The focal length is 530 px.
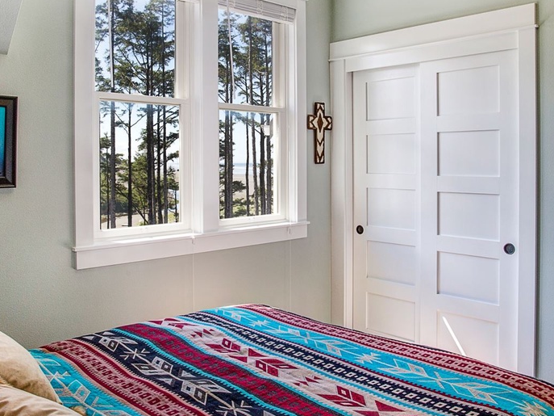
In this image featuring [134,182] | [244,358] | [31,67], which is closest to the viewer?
[244,358]

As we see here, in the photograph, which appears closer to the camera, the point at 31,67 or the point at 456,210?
the point at 31,67

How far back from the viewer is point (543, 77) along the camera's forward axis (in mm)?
2800

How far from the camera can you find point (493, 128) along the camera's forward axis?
301cm

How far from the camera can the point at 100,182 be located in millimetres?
2741

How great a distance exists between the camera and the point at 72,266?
2.59m

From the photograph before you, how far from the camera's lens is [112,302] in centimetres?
275

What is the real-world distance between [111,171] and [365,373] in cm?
171

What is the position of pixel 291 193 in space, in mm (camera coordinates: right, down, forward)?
(100, -106, 3632)

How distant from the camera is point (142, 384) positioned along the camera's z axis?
164cm

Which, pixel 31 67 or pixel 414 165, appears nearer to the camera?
pixel 31 67

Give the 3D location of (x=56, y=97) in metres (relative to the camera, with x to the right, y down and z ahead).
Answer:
(-1.05, -0.53, 2.48)

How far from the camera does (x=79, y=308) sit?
2639 millimetres

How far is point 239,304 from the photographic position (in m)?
3.32

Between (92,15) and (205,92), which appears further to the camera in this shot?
(205,92)

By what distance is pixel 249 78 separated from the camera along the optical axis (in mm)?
3375

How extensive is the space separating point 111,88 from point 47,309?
1137mm

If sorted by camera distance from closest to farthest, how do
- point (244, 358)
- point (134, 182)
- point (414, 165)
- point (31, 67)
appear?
point (244, 358)
point (31, 67)
point (134, 182)
point (414, 165)

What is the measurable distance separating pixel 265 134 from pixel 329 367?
2052mm

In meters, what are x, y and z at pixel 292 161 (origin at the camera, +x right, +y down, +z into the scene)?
(0.10, -0.33, 3.60)

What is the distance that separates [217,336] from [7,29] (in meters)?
1.55

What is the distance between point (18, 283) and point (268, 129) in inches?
71.0

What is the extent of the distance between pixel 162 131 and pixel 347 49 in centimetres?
152
